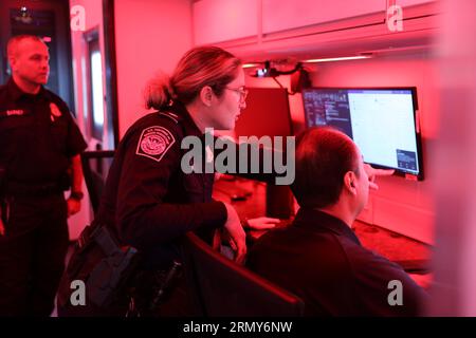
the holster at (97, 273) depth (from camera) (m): 2.63
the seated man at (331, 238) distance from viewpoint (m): 2.18
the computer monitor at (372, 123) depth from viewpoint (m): 3.45
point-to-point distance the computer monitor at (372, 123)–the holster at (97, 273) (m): 1.45
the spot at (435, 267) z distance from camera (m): 1.41
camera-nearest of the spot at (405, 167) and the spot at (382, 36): spot at (382, 36)
